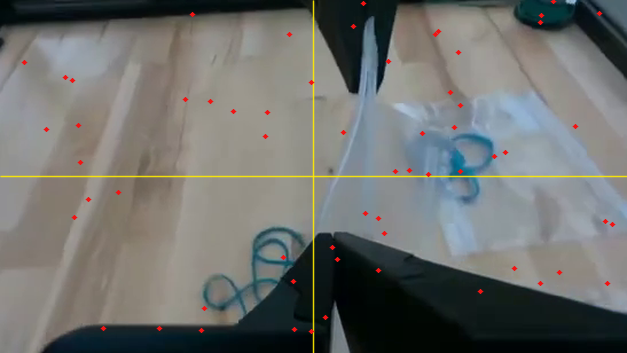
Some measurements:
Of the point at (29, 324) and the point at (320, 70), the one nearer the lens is the point at (29, 324).
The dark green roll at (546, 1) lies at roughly 44 centimeters from the camera.
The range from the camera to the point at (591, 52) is 43 centimeters.
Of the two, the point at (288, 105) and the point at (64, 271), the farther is the point at (288, 105).
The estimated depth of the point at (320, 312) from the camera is 6 centimeters.
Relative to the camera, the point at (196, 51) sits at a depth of 43 centimeters.
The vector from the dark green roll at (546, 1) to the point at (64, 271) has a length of 55 centimeters.
